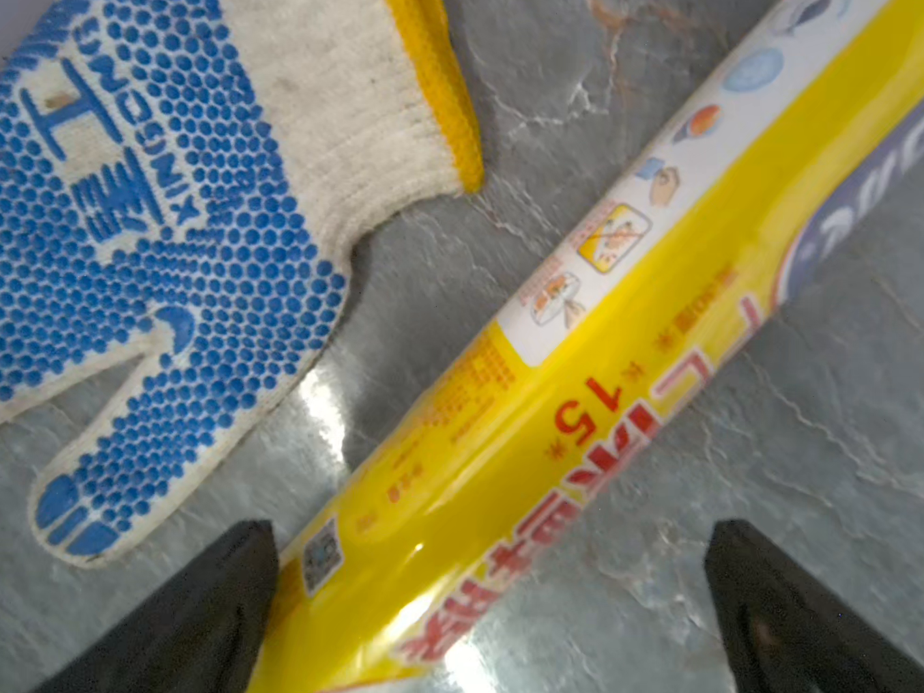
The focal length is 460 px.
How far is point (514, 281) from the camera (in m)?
0.118
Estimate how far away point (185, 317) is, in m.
0.115
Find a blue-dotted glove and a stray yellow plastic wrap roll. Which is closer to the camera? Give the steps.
Blue-dotted glove: pixel (224, 107), depth ≈ 10.9 cm
Stray yellow plastic wrap roll: pixel (888, 39), depth ≈ 7.8 cm
Comparison: 7.8 < 10.9
Closer: stray yellow plastic wrap roll
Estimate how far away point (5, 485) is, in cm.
12.6
